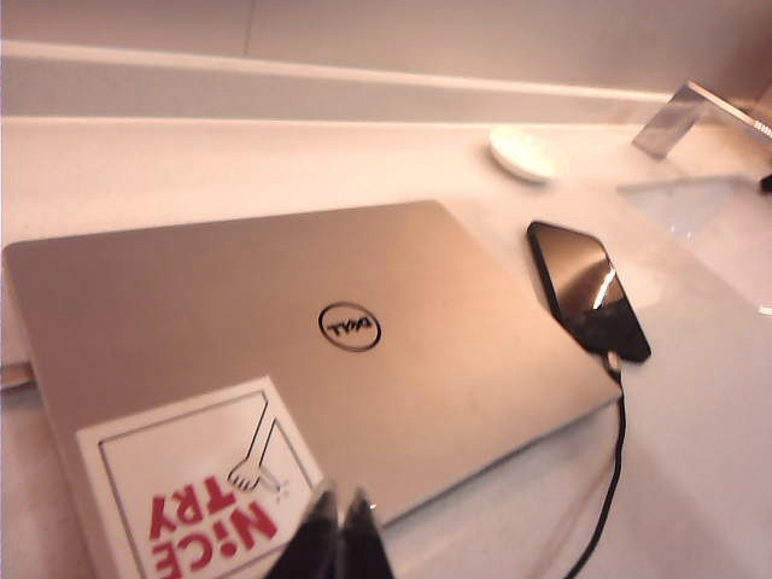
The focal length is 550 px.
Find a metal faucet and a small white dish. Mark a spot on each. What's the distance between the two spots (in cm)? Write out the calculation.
Metal faucet: at (694, 117), depth ≈ 79.2 cm
Small white dish: at (527, 153), depth ≈ 67.5 cm
Gap in the image plane ≈ 27.9 cm
Depth gap = 79.2 − 67.5 = 11.7 cm
Straight-line distance = √(gap in the image plane² + depth gap²) = √(27.9² + 11.7²) = 30.3 cm
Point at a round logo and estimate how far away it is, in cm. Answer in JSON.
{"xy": [350, 327], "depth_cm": 34.0}
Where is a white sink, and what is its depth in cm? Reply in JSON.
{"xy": [712, 217], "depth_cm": 74.5}
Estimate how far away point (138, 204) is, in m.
0.388
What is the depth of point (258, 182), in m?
0.455
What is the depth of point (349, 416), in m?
0.291
